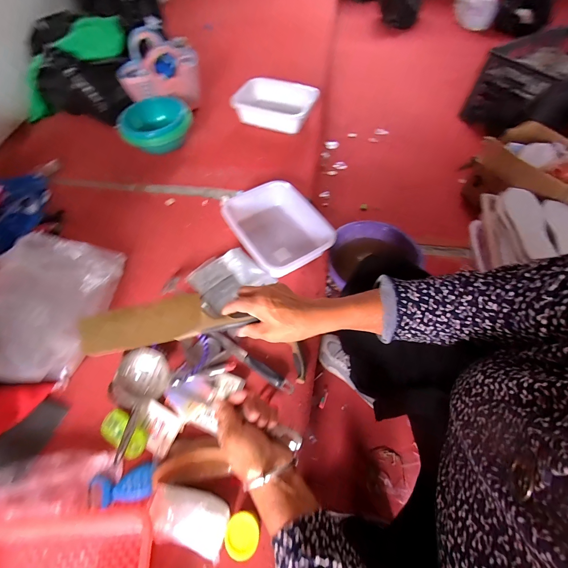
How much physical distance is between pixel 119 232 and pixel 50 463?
58.1 centimetres

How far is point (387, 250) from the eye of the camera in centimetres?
94.0

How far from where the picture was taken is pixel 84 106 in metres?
1.059

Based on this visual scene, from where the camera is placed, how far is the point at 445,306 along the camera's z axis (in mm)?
336

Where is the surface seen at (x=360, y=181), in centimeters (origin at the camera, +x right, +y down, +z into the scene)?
(34.7, -46.1, 126.6)

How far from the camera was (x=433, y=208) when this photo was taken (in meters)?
1.255

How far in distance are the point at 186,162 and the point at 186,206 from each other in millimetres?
199

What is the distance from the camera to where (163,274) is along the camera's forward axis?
0.784 m

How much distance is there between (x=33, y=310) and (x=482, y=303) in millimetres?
806

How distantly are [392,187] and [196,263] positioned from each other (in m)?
1.003

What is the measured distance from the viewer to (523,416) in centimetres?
22.1

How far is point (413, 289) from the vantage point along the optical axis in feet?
1.149

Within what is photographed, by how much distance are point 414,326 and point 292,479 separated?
0.731 ft

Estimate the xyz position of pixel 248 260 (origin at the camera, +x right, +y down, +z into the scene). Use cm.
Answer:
(-9.2, -6.0, 72.7)

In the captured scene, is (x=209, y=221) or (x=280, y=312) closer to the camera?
(x=280, y=312)

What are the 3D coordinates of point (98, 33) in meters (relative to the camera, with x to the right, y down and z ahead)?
(-0.657, -0.887, 0.993)

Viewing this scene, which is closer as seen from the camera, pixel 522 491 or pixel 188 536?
pixel 522 491

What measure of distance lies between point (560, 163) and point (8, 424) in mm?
1548

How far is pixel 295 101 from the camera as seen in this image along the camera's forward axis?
1104 millimetres

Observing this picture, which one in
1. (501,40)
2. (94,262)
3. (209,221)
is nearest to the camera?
(94,262)

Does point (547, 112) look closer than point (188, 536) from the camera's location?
No

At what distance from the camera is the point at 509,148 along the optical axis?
91.0 centimetres

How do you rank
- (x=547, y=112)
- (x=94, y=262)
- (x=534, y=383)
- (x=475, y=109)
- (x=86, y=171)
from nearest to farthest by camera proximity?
(x=534, y=383) → (x=94, y=262) → (x=86, y=171) → (x=547, y=112) → (x=475, y=109)
